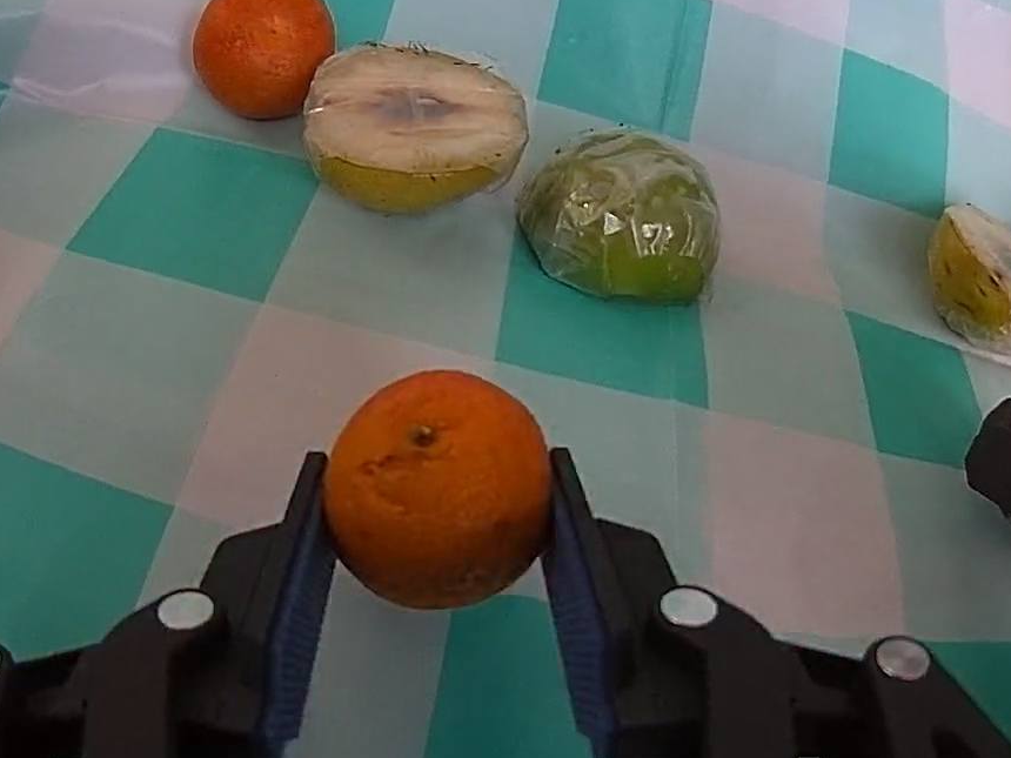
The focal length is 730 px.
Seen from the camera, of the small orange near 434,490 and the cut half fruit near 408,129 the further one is the cut half fruit.
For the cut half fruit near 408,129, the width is 59 mm.
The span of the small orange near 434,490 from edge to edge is 33 mm.
